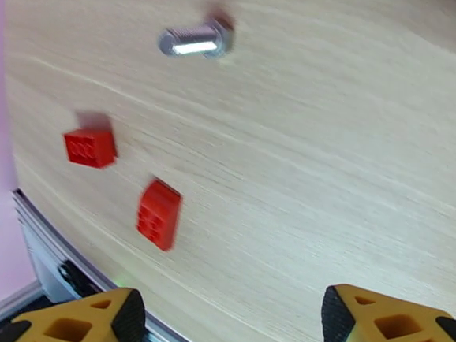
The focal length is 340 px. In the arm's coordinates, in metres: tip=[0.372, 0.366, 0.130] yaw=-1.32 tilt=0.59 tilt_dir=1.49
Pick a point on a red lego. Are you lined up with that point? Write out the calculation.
Red lego: pixel (159, 205)
Where the gripper would land: (343, 170)
Offset right in the image ≈ -0.140 m
Offset up in the image ≈ -0.055 m
Image right, in the arm's axes = (cos(yaw), sin(yaw)) = (cos(-1.32), sin(-1.32)) = (0.248, -0.969)
Image up, in the arm's axes = (-sin(yaw), cos(yaw)) = (0.969, 0.248)
Move = offset right * image right + offset up * image up = -0.140 * (0.248, -0.969) + (-0.055) * (0.969, 0.248) = (-0.088, 0.122) m
Target = tip + move = (0.372, 0.366) + (-0.088, 0.122) = (0.284, 0.488) m
Length of the move = sqrt((-0.088)^2 + 0.122^2) = 0.150 m
Lined up (within 0.02 m)? 0.150 >= 0.02, so no
